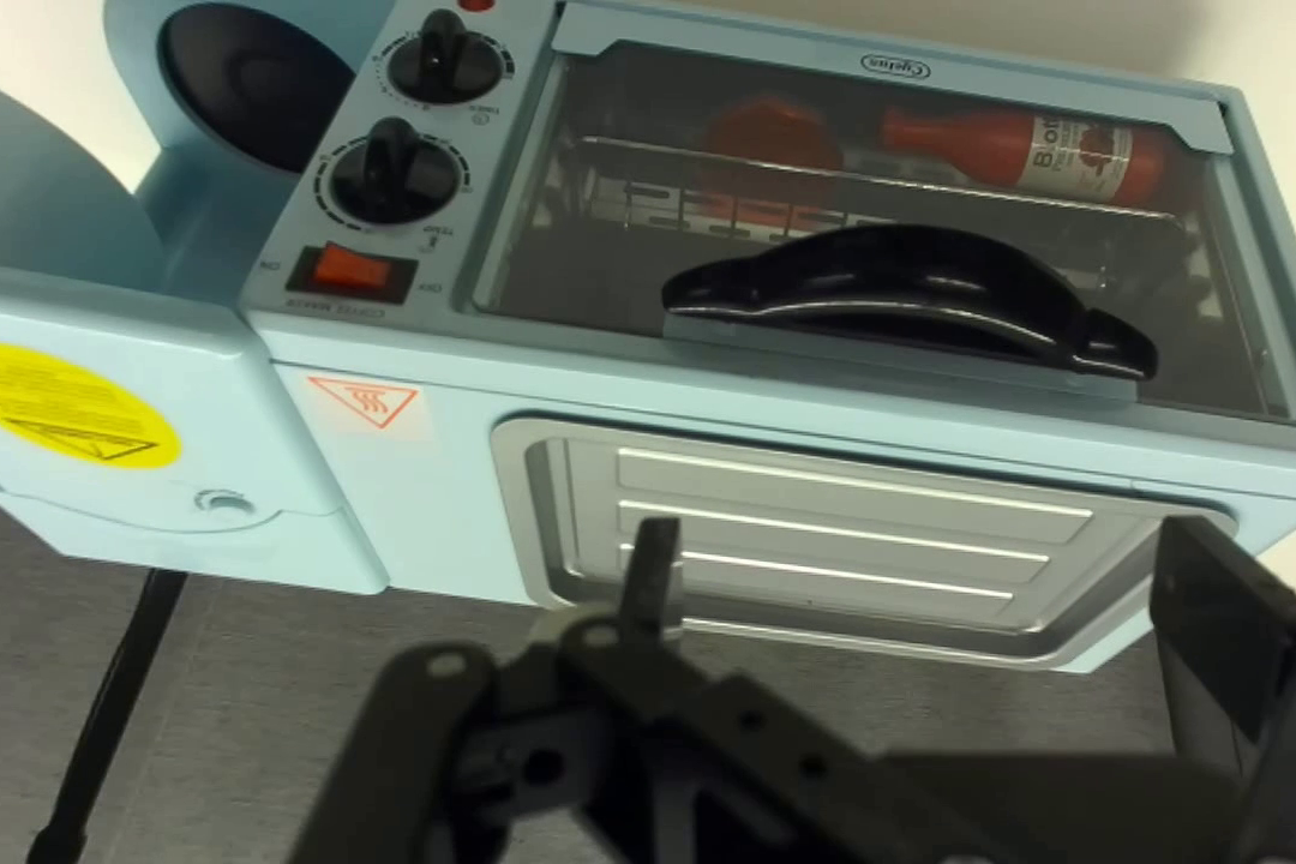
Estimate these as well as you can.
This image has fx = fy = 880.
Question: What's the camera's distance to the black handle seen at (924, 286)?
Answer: 22.9 cm.

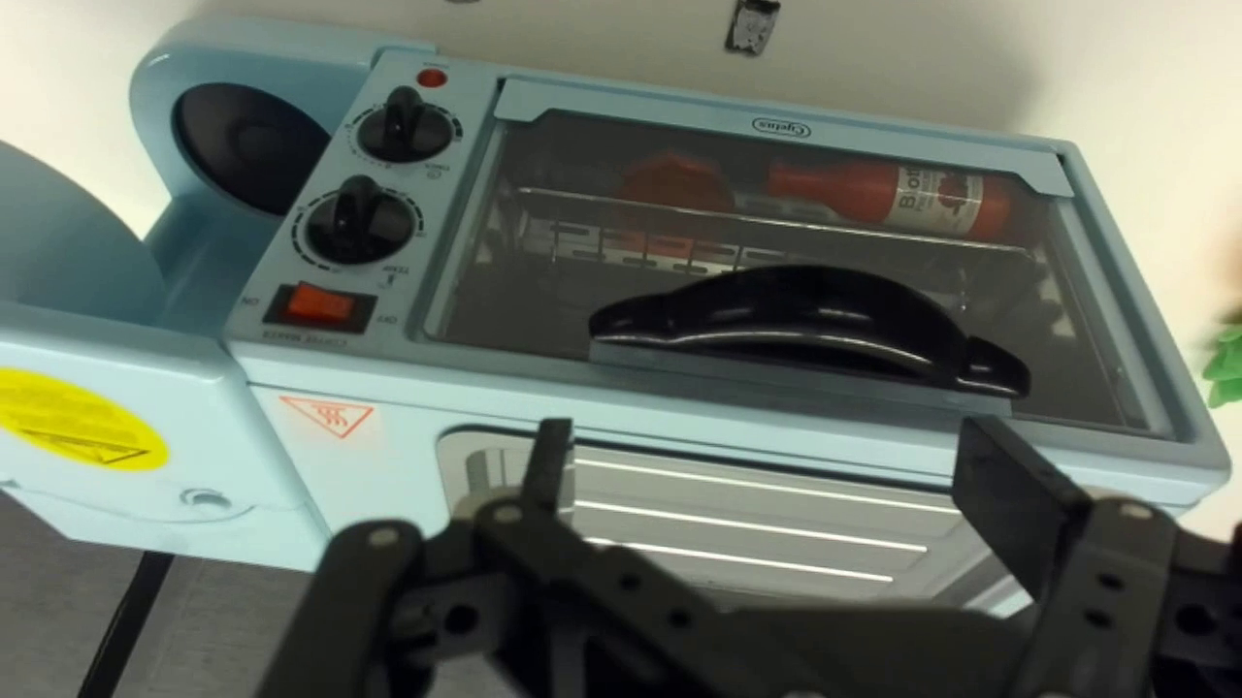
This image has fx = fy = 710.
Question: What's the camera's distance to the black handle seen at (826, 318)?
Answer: 20.9 cm.

